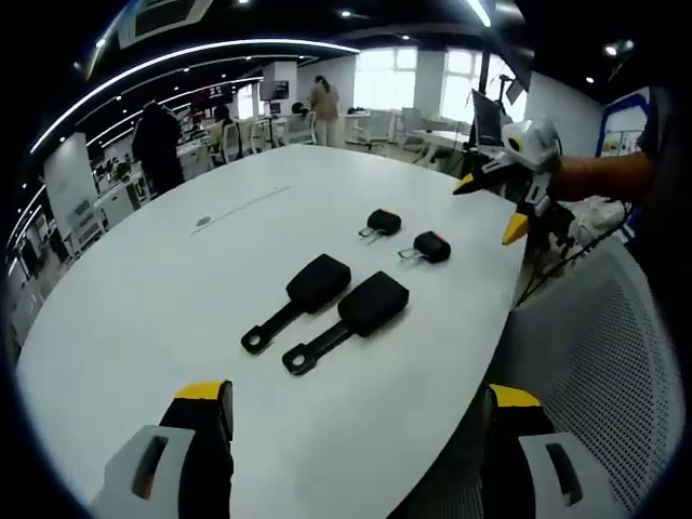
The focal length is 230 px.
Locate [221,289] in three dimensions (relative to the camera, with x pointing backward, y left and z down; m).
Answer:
(-0.305, 0.207, 0.020)

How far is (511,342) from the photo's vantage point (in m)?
0.25

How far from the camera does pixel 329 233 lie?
41.0cm

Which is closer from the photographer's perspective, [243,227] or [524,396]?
[524,396]

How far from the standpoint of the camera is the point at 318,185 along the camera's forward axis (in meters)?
0.58

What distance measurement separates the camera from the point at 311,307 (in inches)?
10.71

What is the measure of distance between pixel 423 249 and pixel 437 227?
0.11 metres

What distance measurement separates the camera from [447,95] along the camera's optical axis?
3.06 meters

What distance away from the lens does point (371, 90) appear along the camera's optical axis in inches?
138.98

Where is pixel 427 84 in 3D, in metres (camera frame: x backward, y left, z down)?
(-3.060, -1.324, -3.605)

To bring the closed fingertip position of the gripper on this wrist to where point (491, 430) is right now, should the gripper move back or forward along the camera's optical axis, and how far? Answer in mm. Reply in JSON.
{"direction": "back", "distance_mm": 53}

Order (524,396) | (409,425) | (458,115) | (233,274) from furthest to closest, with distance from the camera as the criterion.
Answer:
(458,115) > (233,274) > (409,425) > (524,396)

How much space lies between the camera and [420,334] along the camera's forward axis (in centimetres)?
25.9

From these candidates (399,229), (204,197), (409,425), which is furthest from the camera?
(204,197)

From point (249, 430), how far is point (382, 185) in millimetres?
606

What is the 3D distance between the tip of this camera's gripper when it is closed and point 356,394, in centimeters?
11.0

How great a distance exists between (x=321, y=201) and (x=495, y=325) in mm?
435

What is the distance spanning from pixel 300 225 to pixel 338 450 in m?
0.38

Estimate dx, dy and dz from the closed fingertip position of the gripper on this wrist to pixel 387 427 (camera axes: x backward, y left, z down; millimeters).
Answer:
(-66, -25, 85)

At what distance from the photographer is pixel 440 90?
3.02 meters

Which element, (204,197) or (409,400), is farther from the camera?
(204,197)

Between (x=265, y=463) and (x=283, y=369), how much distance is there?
107 mm

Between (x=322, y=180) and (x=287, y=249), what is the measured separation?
336 millimetres

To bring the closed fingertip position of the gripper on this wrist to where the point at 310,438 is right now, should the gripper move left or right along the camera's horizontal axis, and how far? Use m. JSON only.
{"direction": "left", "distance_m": 0.047}

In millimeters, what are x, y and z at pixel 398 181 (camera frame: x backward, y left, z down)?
(-622, -120, -276)

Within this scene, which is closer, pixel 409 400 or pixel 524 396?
pixel 524 396

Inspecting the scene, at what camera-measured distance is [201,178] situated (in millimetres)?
741
